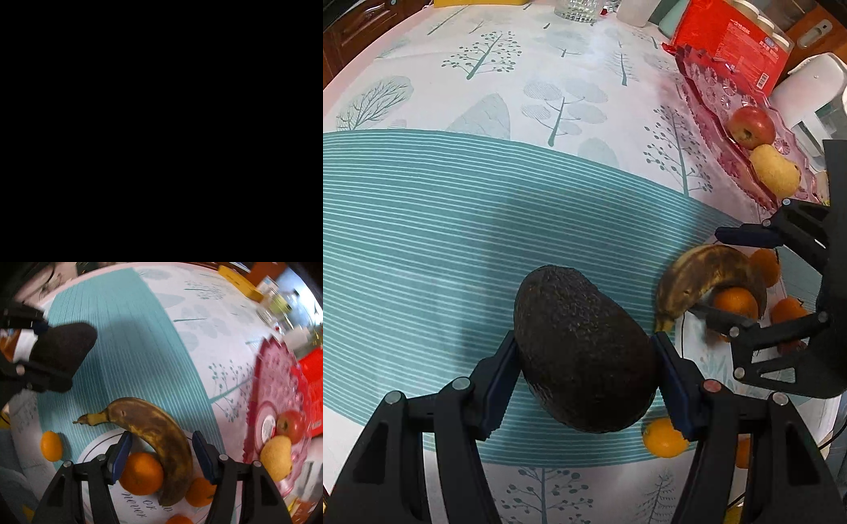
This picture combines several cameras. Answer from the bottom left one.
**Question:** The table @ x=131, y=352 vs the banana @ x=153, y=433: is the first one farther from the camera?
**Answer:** Yep.

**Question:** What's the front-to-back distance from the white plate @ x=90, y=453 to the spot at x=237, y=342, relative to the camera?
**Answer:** The spot at x=237, y=342 is farther by 5.6 centimeters.

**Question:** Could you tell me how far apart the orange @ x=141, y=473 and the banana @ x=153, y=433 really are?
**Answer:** Just about 3.8 centimeters.

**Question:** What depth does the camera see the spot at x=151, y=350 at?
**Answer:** 14.4 centimeters.

